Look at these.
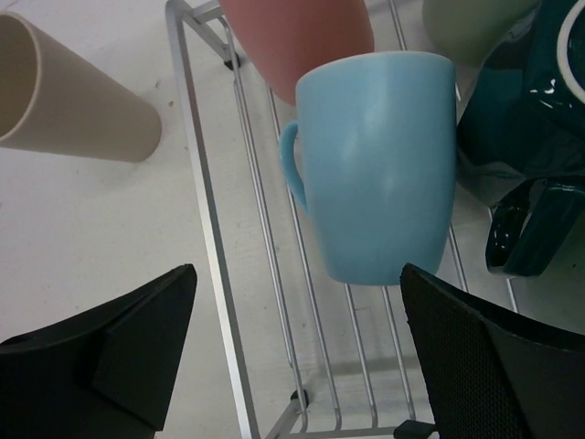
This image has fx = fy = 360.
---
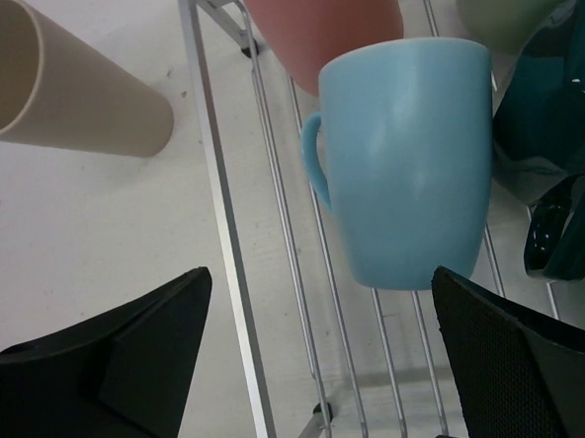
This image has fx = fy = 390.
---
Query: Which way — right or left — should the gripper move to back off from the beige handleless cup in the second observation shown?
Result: Right.
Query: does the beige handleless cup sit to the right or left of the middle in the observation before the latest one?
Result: Left.
